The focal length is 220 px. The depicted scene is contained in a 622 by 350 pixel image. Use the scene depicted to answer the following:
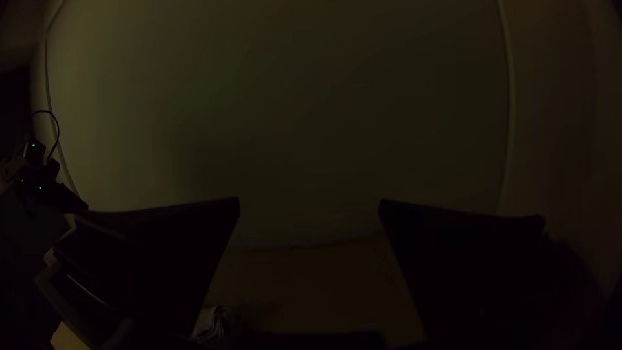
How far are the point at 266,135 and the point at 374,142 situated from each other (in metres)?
0.239

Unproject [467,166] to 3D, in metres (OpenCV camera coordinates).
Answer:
(0.426, 0.050, 0.492)

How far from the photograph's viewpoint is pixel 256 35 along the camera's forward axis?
41.4 cm

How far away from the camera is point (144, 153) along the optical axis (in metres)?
0.518

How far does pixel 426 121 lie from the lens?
460 mm

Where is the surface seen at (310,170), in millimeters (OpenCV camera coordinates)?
(2, 52, 509)

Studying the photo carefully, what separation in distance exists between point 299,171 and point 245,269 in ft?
0.974

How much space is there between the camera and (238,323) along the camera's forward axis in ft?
1.078

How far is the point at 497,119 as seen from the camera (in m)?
0.447

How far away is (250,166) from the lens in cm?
51.2

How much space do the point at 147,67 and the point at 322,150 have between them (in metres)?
0.503

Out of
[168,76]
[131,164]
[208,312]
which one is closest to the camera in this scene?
[208,312]

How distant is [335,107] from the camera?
459mm

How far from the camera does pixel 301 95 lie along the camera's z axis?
1.488 feet

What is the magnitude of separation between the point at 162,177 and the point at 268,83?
41.1cm

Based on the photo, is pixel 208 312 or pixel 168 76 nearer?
pixel 208 312

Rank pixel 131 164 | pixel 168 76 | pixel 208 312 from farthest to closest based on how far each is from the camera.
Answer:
pixel 131 164, pixel 168 76, pixel 208 312

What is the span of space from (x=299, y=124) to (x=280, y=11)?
248 mm

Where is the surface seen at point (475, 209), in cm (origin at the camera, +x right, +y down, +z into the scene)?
(52.0, 19.2, 53.6)

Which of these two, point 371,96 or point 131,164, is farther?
point 131,164

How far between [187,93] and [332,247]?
522 millimetres

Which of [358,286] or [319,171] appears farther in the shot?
[319,171]

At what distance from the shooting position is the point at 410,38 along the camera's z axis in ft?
1.316
